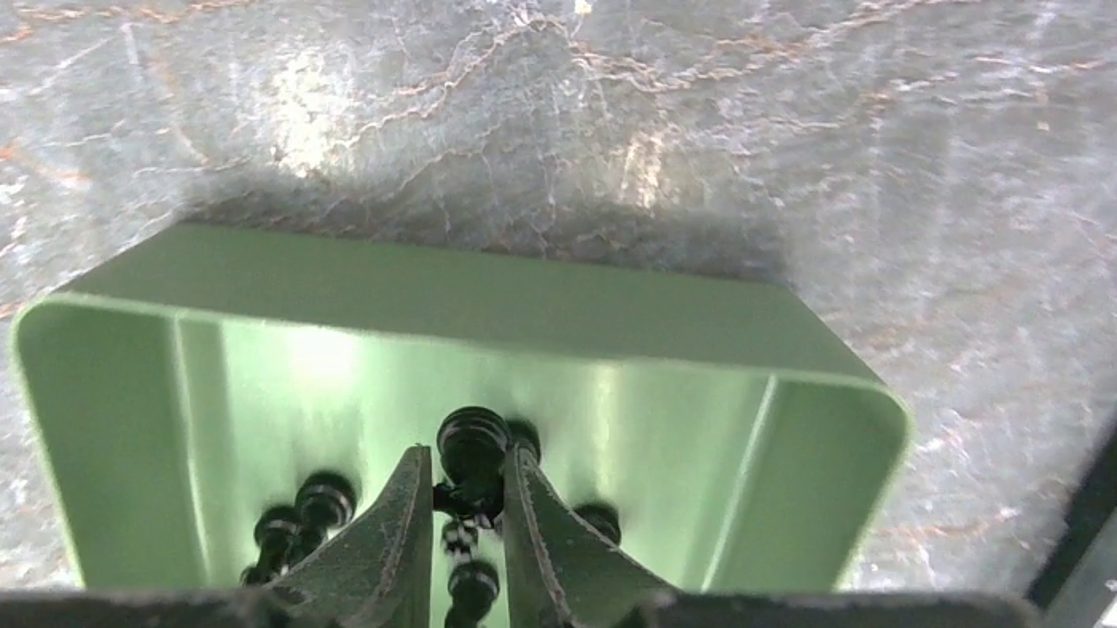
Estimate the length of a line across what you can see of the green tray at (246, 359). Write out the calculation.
Actual size ≈ 17.8 cm
Edges: (30, 405), (903, 410)
Size in pixels = √((903 - 30)² + (410 - 405)²) = 873 px
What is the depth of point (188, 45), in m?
0.164
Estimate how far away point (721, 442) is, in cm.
20.5
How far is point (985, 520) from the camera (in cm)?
21.3
